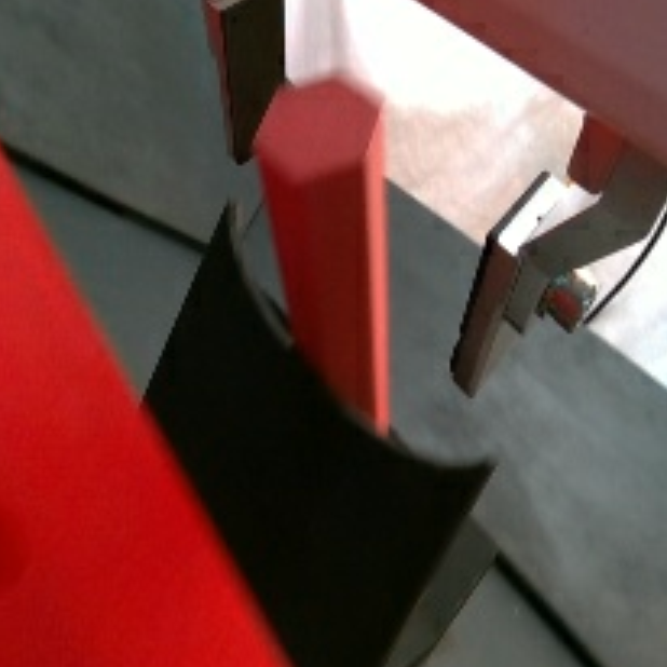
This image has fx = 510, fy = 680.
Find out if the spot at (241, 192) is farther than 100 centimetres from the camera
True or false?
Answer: false
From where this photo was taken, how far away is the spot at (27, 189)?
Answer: about 31.1 centimetres
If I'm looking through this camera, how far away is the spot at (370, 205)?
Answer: about 12.7 centimetres
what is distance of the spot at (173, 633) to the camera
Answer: about 6.3 centimetres
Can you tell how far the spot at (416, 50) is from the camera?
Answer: about 67.9 centimetres
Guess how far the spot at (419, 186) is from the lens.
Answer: about 65.2 centimetres
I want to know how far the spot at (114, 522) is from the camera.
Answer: about 7.1 centimetres
